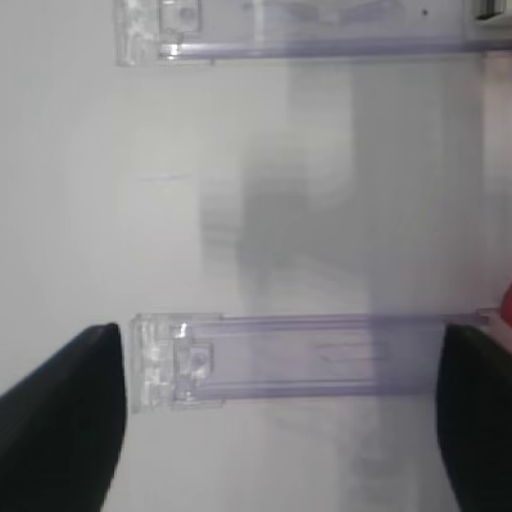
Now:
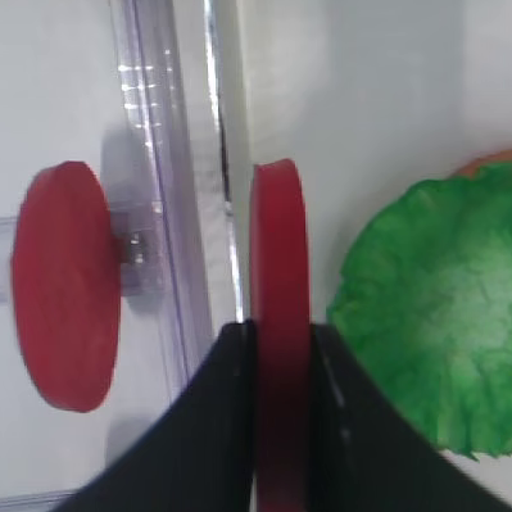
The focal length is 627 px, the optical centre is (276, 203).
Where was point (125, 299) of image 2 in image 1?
hidden
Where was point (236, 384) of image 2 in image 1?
on the gripper
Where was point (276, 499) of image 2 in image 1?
moved
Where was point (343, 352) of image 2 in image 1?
on the gripper
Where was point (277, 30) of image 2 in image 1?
out of view
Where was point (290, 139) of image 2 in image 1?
out of view
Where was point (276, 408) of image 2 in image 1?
moved
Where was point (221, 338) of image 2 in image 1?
on the gripper
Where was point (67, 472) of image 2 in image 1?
out of view
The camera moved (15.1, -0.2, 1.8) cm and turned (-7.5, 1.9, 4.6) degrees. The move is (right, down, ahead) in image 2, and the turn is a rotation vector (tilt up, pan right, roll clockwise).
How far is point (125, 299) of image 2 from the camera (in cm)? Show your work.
In image 1: hidden, so can't triangulate
Estimated depth ≈ 25.4 cm
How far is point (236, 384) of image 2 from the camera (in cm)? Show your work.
In image 1: it moves with the camera, so can't triangulate
Estimated depth ≈ 9.2 cm
